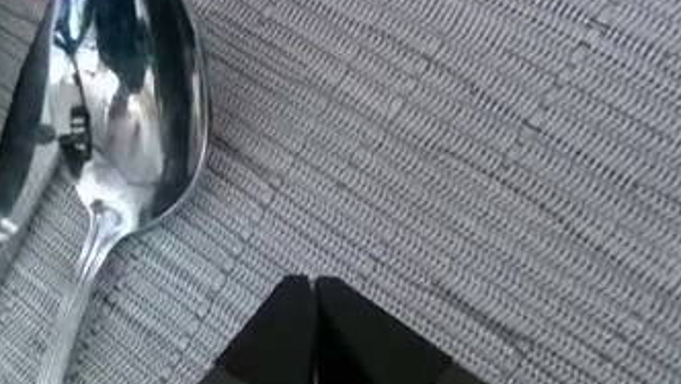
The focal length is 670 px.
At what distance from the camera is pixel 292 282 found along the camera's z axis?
0.336 feet

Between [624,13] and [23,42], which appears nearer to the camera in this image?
[624,13]

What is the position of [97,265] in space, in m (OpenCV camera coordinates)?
(-0.052, 0.016, 0.139)

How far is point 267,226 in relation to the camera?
136 millimetres

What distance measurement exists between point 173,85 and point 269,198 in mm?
31

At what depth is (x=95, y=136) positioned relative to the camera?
4.93 inches

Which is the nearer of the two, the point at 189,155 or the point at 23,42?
the point at 189,155

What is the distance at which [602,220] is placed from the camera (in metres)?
0.122

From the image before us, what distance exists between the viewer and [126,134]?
0.124 metres

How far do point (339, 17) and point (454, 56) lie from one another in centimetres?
2.4

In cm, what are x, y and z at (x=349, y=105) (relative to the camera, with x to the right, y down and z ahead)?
(0.1, -1.7, 13.2)

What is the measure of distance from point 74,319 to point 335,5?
0.087 meters

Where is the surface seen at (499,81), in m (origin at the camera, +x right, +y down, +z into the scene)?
(0.028, -0.020, 0.126)

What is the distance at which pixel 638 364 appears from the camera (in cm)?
12.1

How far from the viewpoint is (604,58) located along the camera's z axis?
0.122 m

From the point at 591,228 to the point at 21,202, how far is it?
11.5 centimetres

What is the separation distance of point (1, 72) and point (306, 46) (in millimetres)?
75

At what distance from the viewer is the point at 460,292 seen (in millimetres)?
127

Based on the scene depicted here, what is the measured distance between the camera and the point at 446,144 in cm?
12.8
